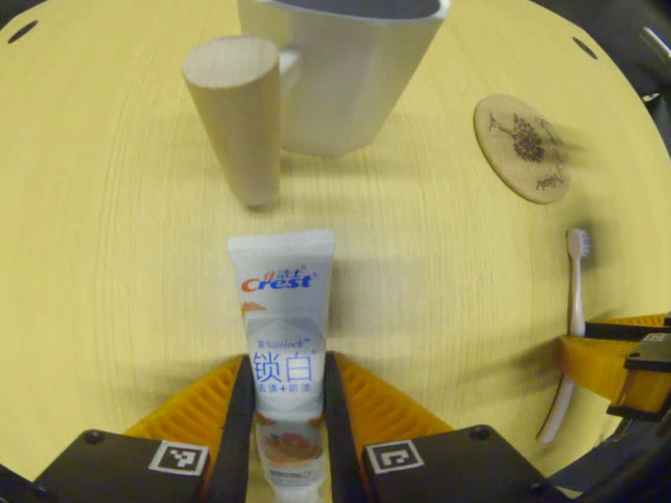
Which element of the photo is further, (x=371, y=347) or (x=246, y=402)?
(x=371, y=347)

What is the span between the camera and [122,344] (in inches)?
4.90

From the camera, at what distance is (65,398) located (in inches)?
4.36

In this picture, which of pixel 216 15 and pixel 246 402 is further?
pixel 216 15

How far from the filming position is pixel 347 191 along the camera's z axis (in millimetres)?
154

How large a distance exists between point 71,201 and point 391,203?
0.595ft

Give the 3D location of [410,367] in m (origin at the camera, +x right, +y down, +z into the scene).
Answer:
(0.042, 0.070, 0.151)

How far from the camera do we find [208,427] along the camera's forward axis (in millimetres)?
81

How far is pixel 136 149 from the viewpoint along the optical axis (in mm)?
134

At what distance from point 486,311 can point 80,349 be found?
0.230 m

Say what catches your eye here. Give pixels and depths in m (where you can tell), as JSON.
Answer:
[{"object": "toothpaste", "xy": [283, 336]}, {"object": "tabletop", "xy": [56, 249], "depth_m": 0.121}, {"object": "cup", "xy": [337, 51]}]

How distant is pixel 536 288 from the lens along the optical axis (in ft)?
0.560

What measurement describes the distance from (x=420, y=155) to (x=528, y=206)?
8.9cm

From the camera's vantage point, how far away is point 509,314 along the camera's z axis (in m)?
0.164

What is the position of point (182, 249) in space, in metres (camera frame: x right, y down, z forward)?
(-0.074, 0.000, 0.135)

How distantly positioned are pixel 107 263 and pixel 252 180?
9.6cm

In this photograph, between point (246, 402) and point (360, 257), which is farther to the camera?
point (360, 257)

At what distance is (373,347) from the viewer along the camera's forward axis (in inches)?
5.87
